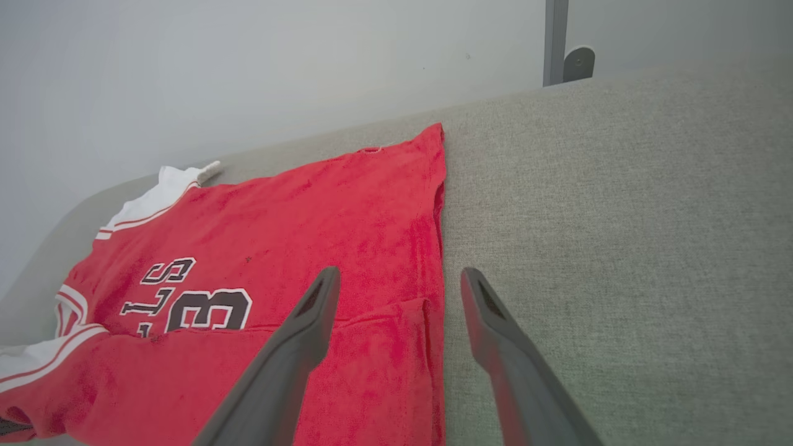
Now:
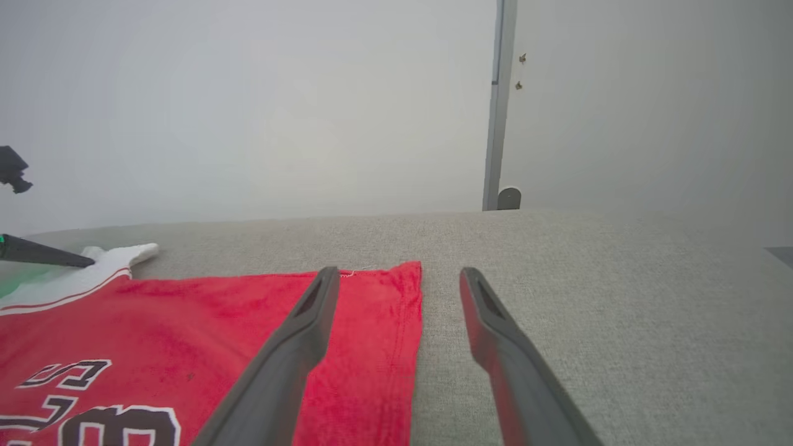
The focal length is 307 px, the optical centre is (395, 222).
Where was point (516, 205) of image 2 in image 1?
[589, 71]
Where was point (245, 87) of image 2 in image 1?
out of view
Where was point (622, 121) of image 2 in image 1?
out of view
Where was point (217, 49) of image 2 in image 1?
out of view
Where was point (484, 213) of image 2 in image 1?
[540, 95]
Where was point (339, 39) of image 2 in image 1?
out of view
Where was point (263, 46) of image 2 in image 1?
out of view
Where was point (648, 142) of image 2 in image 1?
out of view
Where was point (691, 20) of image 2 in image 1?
out of view
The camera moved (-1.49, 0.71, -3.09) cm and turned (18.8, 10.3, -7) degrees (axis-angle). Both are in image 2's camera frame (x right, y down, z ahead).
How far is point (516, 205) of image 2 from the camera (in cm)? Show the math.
Match in image 1: (589, 71)
Lens distortion: small
Without the rotation = (589, 71) rotated by (-18.8, -10.3, 7) degrees = (515, 207)
Parallax in y = 207 - 205 = 2 px, too small to triangulate
Estimated depth ≈ 63.9 cm
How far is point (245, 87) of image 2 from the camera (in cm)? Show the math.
Match in image 1: out of view, so can't triangulate
Estimated depth ≈ 46.1 cm
